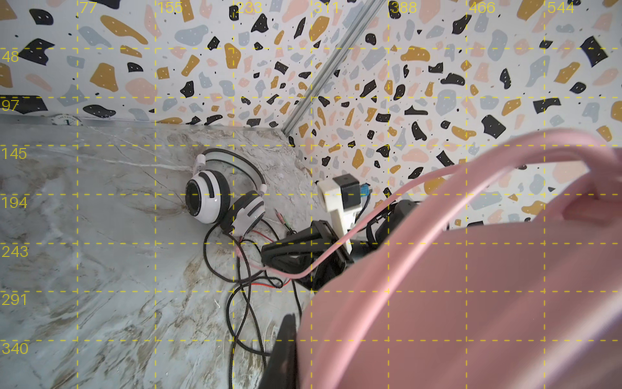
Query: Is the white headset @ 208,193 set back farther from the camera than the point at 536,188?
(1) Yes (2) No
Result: 2
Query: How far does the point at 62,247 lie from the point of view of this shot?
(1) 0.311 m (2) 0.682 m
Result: 1
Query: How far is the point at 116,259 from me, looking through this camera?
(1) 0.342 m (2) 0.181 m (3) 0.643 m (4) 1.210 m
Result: 1
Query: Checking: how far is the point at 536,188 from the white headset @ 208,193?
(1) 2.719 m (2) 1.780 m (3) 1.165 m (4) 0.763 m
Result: 4
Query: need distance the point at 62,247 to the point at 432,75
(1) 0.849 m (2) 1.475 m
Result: 1
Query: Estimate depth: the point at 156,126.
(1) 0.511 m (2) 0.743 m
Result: 1
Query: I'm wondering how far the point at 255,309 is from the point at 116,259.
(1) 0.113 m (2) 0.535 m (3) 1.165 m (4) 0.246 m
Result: 4
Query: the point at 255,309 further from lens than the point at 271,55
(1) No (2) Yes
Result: 1
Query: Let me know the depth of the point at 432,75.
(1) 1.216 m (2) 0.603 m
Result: 2
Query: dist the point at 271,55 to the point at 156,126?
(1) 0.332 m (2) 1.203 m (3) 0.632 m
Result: 1
